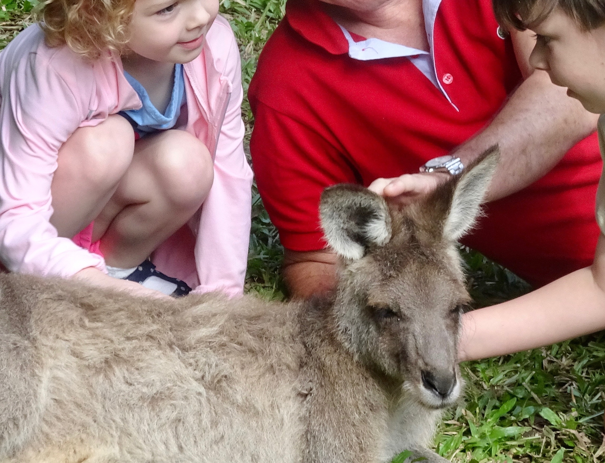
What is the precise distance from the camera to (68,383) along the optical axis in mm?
3355

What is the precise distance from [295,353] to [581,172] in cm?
139

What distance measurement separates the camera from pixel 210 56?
4.06 meters

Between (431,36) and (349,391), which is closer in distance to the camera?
(349,391)

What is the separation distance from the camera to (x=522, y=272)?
178 inches

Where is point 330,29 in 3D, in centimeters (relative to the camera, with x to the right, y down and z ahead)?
(10, -76, 416)

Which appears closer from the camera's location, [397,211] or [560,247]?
[397,211]

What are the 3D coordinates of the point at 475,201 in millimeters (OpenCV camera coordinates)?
(525, -90, 3387)

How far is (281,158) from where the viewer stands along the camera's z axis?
14.1 feet

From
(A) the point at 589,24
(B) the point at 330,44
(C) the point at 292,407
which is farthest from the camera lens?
(B) the point at 330,44

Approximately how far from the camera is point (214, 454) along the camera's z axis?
11.2 feet

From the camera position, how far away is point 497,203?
426cm

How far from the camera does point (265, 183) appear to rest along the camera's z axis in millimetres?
4338

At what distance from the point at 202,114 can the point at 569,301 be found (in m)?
1.49

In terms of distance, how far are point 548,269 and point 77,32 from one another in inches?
80.3

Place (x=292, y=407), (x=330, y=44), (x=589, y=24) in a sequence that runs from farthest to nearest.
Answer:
1. (x=330, y=44)
2. (x=292, y=407)
3. (x=589, y=24)

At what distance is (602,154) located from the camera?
3.37m

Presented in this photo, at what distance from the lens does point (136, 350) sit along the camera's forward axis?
3.44m

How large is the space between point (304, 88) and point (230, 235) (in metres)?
0.62

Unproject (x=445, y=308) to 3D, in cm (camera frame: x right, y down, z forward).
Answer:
(42, 23, 330)

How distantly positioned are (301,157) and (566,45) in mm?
1503

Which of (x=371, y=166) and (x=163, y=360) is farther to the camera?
(x=371, y=166)

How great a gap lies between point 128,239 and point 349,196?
4.36ft
